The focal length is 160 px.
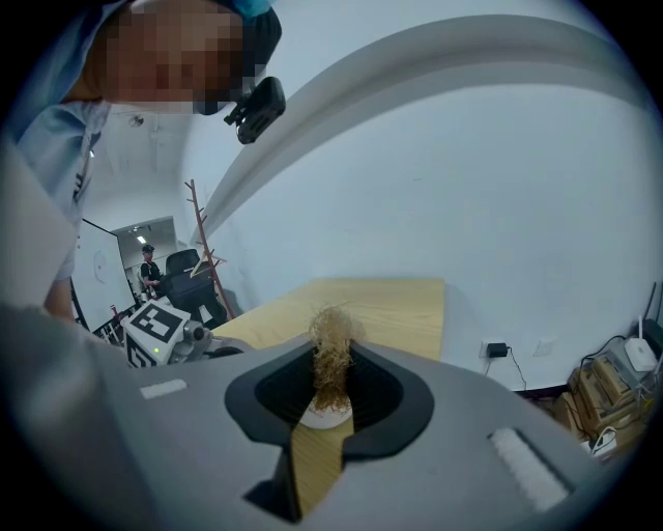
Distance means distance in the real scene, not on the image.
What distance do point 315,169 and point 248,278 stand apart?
45.06 inches

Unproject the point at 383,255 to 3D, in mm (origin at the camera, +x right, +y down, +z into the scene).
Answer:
(181, -26, 556)

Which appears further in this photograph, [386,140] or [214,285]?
[214,285]

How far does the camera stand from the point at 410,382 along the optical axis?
53mm

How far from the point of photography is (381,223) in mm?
522

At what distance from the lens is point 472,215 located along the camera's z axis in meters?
0.352

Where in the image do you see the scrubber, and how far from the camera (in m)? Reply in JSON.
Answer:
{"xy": [333, 348], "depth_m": 0.087}

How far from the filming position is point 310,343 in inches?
3.58

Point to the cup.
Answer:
(325, 419)

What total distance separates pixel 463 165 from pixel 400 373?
53.4 centimetres

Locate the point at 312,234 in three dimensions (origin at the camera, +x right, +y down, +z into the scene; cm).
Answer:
(-10.4, -13.0, 72.0)

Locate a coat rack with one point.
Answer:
(202, 244)

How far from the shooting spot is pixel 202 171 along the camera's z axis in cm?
102.6

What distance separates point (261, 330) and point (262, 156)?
2.873ft

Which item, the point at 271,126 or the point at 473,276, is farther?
the point at 271,126

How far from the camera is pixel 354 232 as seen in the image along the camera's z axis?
593 mm

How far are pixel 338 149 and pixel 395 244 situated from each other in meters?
0.413

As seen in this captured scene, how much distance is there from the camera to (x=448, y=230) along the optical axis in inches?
16.06

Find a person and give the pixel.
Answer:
(151,263)

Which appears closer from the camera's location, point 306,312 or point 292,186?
point 306,312

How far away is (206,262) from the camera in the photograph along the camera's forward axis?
3.638 feet
